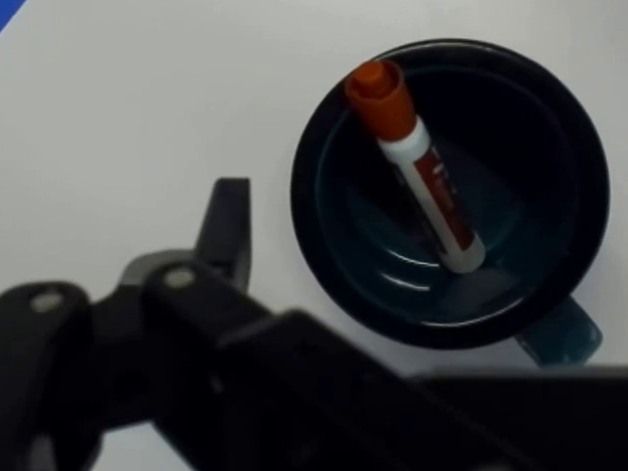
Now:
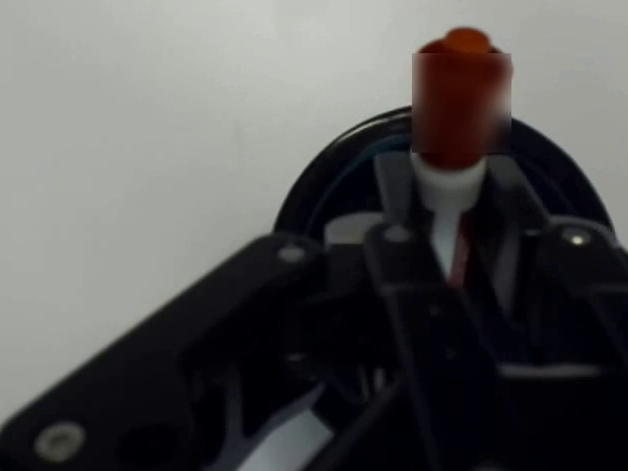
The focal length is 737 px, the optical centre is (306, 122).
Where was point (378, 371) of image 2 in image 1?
on the gripper
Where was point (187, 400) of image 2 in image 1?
on the gripper
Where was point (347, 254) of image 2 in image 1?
on the gripper
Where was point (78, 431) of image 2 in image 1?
on the gripper
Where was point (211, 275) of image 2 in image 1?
on the gripper
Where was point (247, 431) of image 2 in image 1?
on the gripper
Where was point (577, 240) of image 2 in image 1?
on the gripper
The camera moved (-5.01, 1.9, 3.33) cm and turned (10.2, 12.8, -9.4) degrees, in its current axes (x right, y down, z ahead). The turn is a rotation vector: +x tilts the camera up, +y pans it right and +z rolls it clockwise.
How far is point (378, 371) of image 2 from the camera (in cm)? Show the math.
Match in image 1: it moves with the camera, so can't triangulate
Depth by eye ≈ 10.4 cm
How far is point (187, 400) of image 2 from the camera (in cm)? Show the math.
Match in image 1: it moves with the camera, so can't triangulate
Depth by eye ≈ 9.2 cm
